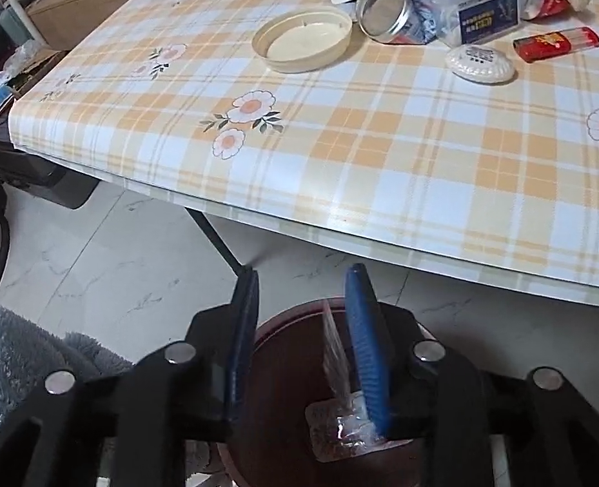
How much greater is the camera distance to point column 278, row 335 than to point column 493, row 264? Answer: Point column 278, row 335 sits 0.264 m further back.
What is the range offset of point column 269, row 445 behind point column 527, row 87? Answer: 0.263 m more distance.
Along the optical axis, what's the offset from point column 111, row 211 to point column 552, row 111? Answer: Something like -0.814 m.
